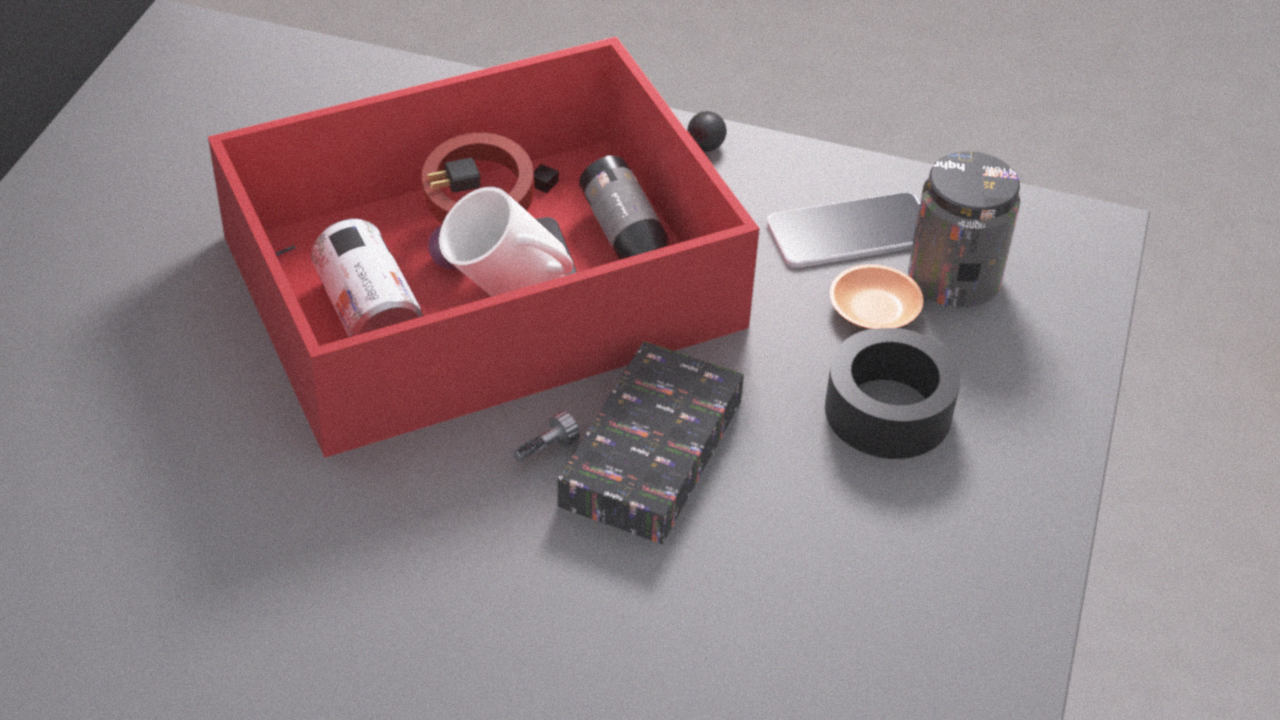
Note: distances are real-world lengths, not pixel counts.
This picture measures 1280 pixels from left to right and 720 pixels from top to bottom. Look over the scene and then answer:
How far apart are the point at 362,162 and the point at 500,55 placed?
6.025 ft

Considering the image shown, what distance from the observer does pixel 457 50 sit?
355.9 centimetres

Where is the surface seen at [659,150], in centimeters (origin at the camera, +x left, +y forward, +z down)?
(-1.8, 175.4, -19.6)

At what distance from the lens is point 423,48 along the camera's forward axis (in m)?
3.559

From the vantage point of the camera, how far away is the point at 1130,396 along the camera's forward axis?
297.7cm

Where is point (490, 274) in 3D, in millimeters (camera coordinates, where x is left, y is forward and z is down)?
(129, 1624, -74)

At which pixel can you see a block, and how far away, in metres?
[545, 178], 1.809 metres

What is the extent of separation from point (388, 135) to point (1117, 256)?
697 mm

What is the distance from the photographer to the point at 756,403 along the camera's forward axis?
1632 mm

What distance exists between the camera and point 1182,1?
147.80 inches

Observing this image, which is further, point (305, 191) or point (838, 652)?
point (305, 191)

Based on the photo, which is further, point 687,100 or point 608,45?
point 687,100

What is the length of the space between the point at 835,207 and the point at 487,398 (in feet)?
1.364

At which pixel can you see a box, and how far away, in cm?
(650,442), 154.7 cm

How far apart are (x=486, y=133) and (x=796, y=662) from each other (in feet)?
1.963

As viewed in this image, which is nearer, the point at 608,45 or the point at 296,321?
the point at 296,321

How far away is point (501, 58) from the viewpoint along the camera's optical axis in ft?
11.632

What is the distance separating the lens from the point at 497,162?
5.762ft

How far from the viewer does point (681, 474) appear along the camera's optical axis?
152.4 centimetres
